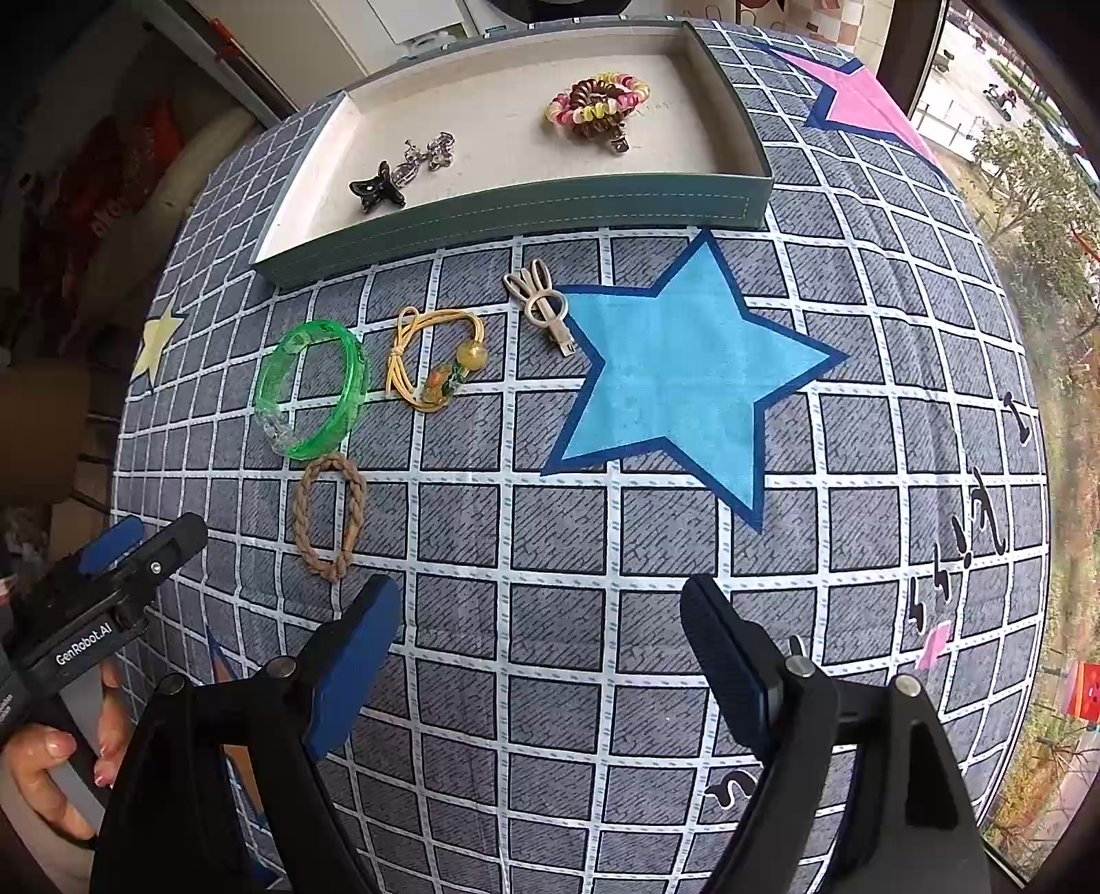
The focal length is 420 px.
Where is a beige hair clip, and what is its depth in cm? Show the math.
Position in the image: (542, 306)
Endpoints: (528, 321), (565, 299)
Size in pixels = √((565 − 528)² + (321 − 299)²) = 43 px
Actual size ≈ 1.9 cm
Distance = focal length × actual size ÷ size in pixels = 420 × 1.9 ÷ 43 = 18.6 cm
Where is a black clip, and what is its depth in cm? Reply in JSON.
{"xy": [377, 190], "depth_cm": 20.1}
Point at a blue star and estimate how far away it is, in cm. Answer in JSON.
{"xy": [674, 371], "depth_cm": 16.2}
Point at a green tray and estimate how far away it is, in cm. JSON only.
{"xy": [522, 205], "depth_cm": 16.6}
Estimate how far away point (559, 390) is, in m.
0.172
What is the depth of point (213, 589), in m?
0.206
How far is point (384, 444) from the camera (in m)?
0.187
